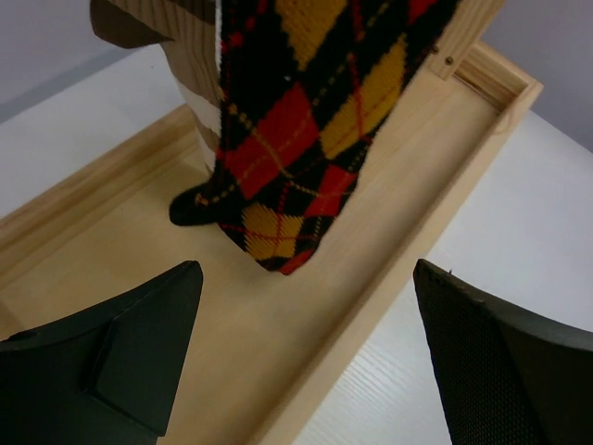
### Find the distance between the spot at (58, 313) and the camera.
(A) 0.506 m
(B) 0.261 m
(B) 0.261 m

### What's the camera's distance to the spot at (401, 307)?
(A) 0.576 m
(B) 0.321 m
(B) 0.321 m

### What is the distance between the camera and the spot at (241, 230)?
(A) 0.282 m
(B) 0.198 m
(C) 0.140 m
(D) 0.400 m
(C) 0.140 m

### Work out how far the spot at (339, 199) is from the camera's viewpoint.
(A) 0.289 m
(B) 0.147 m
(B) 0.147 m

### What's the depth of the spot at (296, 359) in this frame?
(A) 0.396 m
(B) 0.281 m
(B) 0.281 m

